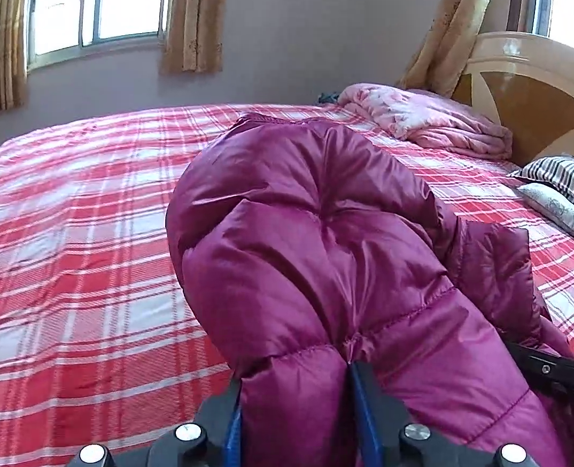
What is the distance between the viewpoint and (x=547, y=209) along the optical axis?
633 millimetres

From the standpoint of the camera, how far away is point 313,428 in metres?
0.091

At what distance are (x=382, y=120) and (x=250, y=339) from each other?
1100mm

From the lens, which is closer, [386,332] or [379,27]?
[386,332]

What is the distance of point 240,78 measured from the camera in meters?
1.959

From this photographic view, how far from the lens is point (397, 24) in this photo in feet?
5.855

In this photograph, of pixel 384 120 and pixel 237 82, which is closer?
pixel 384 120

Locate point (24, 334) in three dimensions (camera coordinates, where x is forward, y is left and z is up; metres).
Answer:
(0.230, 0.254, -0.083)

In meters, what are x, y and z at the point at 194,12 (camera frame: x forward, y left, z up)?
(1.559, 0.541, 1.317)

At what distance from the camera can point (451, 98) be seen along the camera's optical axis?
132.7 centimetres

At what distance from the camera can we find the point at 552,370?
0.133 meters

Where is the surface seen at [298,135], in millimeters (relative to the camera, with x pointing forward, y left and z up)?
(164, -6, 51)

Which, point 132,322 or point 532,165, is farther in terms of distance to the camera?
point 532,165

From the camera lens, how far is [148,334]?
254 millimetres

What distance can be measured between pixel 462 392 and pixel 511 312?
114 mm

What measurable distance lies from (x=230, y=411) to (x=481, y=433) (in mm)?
98

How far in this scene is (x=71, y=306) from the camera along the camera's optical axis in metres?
0.271

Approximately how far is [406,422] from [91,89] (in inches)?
89.29

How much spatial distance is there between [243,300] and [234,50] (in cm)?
214.0

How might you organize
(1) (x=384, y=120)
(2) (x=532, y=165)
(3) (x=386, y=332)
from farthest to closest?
(1) (x=384, y=120)
(2) (x=532, y=165)
(3) (x=386, y=332)

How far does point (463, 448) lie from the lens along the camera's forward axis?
0.210 feet

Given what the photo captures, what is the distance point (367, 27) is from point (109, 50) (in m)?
1.701

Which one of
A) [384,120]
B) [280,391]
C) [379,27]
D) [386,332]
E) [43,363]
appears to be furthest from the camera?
[379,27]
